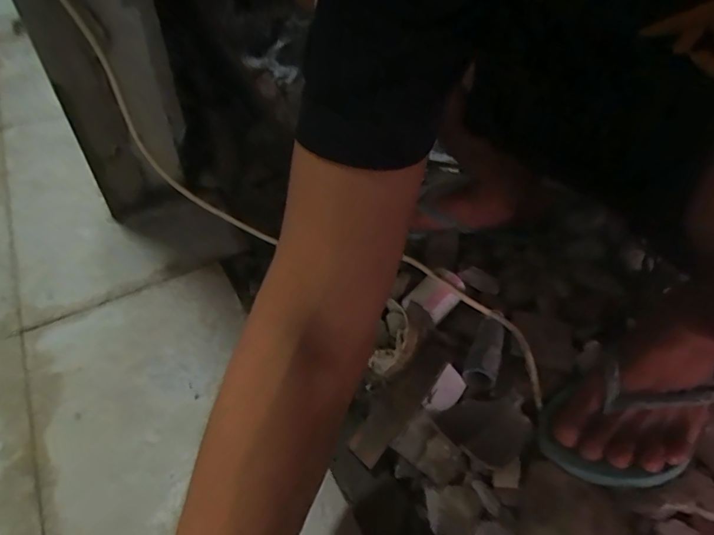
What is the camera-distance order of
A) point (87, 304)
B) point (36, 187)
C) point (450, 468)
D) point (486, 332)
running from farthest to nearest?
1. point (36, 187)
2. point (87, 304)
3. point (486, 332)
4. point (450, 468)

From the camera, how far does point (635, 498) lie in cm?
37.8

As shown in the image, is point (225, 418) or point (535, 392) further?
point (535, 392)

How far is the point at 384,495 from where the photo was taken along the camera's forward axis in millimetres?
421

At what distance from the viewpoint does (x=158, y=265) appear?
578mm

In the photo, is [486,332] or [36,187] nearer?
[486,332]

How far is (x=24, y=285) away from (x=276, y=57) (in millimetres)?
674

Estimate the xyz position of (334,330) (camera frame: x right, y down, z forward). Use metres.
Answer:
(-0.012, 0.034, 0.252)

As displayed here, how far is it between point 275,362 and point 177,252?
406 mm

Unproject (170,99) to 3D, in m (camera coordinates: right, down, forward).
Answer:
(-0.231, -0.208, 0.570)

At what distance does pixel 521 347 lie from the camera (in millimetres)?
471

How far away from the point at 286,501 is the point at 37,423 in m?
0.325

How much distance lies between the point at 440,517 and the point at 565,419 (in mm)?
142

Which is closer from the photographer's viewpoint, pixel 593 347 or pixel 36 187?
pixel 593 347

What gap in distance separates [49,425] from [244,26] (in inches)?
37.03

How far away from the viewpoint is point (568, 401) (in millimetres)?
432

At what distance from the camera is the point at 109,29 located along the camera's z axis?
0.472m

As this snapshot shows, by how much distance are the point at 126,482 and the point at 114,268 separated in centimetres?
27.0

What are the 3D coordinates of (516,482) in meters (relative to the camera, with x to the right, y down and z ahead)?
(0.140, 0.188, 0.404)

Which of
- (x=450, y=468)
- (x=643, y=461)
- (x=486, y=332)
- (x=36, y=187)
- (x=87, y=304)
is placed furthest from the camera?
(x=36, y=187)

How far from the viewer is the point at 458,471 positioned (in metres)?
0.432

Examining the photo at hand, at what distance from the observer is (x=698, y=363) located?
41.8 cm

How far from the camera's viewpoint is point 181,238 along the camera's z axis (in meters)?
0.613
